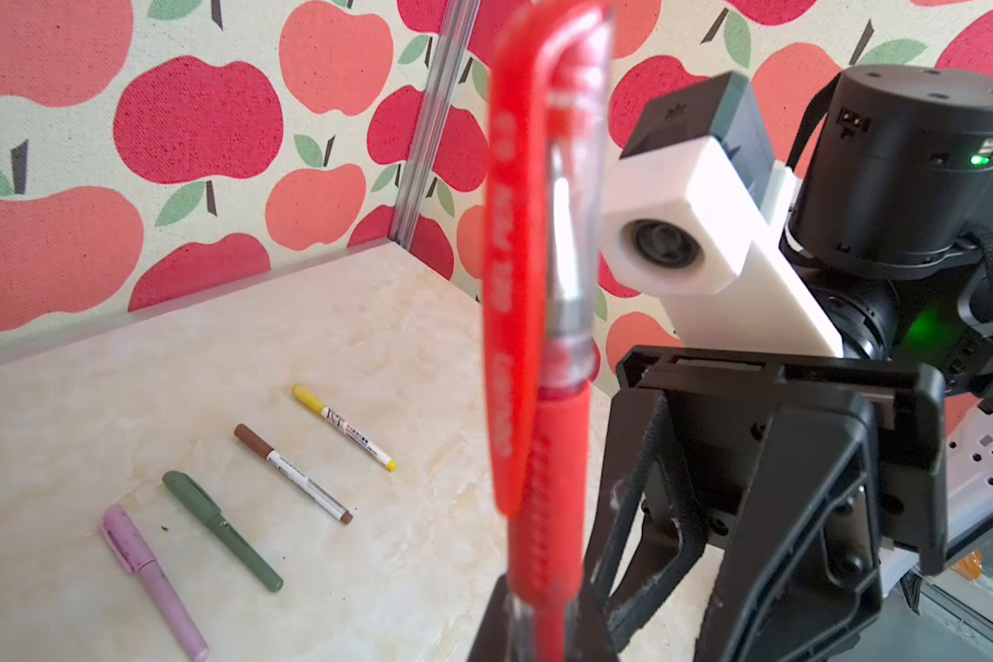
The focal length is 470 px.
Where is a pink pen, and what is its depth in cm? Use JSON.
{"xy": [120, 531], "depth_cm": 36.3}
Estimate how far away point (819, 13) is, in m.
0.59
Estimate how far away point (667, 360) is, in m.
0.17
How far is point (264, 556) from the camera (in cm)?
40.1
